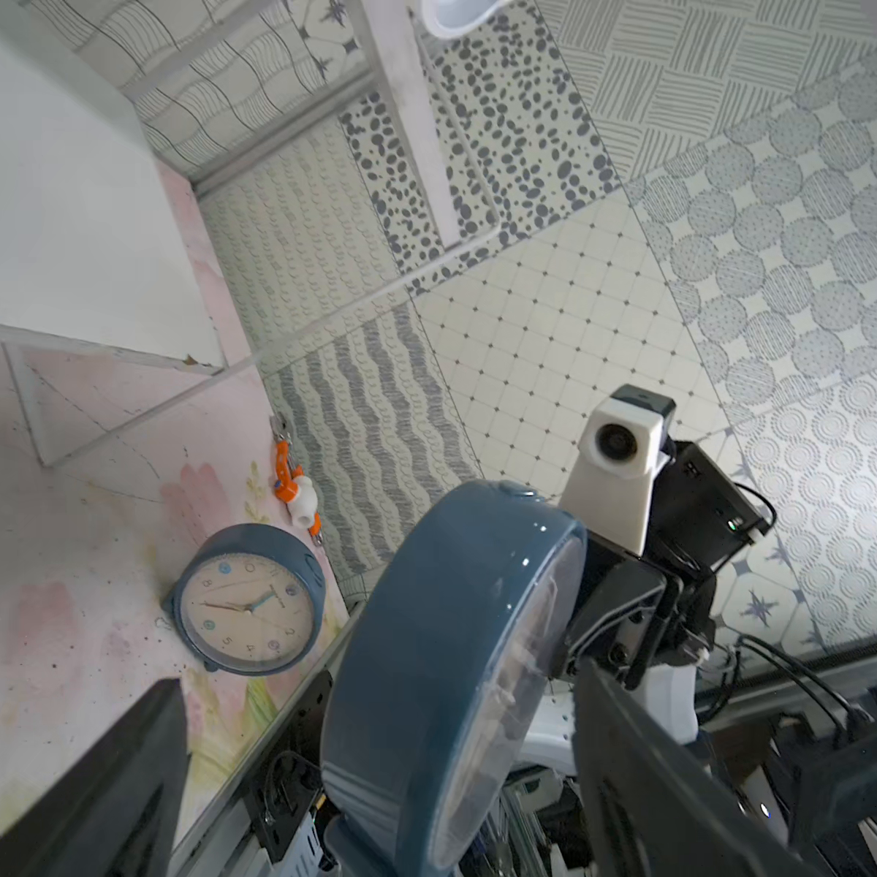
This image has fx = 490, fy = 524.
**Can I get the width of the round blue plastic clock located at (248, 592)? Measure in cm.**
13.3 cm

